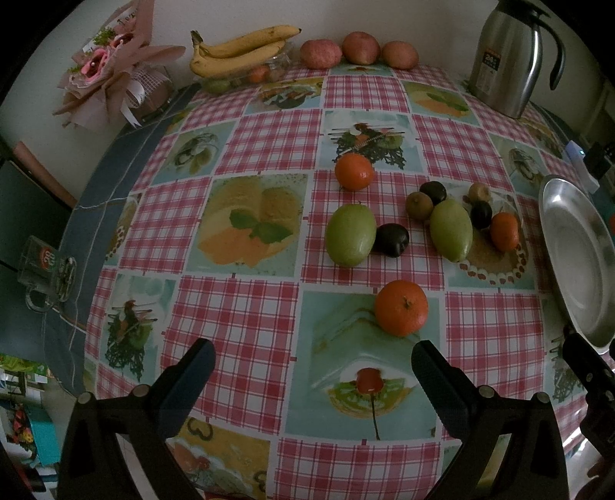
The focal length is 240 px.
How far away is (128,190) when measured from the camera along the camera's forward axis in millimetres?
287

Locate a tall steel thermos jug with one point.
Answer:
(511, 58)

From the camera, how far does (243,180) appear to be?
0.248 metres

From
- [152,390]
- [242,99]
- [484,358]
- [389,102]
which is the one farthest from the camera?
[242,99]

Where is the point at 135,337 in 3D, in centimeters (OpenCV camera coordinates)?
(-19.0, 7.3, 19.6)

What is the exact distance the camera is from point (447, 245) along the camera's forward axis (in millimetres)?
167

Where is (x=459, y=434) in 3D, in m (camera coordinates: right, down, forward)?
(0.051, 0.057, 0.054)

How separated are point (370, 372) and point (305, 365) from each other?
0.166 ft

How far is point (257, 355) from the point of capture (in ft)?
0.585

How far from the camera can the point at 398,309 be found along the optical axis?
0.493ft

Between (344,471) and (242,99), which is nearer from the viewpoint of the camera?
(344,471)

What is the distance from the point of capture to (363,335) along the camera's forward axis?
17.6cm

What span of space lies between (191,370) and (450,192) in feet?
0.874

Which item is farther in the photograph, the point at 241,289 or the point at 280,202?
the point at 280,202

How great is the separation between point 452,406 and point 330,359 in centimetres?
11.7

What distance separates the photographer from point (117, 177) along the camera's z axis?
1.024 ft

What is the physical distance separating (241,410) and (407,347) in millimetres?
142

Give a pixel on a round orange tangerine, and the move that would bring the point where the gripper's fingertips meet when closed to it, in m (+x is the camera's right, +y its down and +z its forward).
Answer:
[401, 308], offset (0.061, -0.009, 0.019)

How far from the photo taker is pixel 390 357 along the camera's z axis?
0.547 ft
